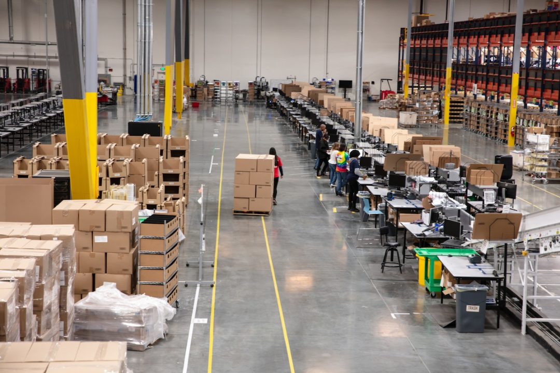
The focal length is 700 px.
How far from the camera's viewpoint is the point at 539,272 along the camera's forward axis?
10672mm

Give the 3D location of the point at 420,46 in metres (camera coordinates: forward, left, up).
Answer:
(47.06, -9.52, 9.45)

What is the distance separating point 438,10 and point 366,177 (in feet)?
126

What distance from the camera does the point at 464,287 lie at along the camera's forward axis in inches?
372

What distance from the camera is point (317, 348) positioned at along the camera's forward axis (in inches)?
351

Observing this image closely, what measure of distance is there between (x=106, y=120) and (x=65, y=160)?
1866cm

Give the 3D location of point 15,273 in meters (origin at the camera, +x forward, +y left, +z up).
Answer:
(6.72, 2.55, -0.84)

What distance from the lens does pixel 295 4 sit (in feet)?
166

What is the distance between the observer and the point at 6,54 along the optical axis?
46.6m

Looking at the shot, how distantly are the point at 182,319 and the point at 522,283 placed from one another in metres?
5.06

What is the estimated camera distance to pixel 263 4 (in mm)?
50188

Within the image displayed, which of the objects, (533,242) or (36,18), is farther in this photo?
(36,18)

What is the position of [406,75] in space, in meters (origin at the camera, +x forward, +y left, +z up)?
(43.47, -7.89, 6.95)

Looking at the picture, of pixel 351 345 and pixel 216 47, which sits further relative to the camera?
pixel 216 47

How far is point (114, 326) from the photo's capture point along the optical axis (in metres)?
8.68

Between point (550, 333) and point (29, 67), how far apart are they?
143 feet

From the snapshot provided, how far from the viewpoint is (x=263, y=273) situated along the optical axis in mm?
11891

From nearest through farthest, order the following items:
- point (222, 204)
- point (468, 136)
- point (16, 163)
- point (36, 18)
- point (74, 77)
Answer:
point (74, 77) → point (16, 163) → point (222, 204) → point (468, 136) → point (36, 18)

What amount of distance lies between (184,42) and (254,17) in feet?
23.2

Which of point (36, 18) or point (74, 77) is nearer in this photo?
point (74, 77)

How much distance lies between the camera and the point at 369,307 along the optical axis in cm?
1041

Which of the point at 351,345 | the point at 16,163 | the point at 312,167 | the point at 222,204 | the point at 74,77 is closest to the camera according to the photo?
the point at 351,345

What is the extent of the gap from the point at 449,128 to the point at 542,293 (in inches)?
964
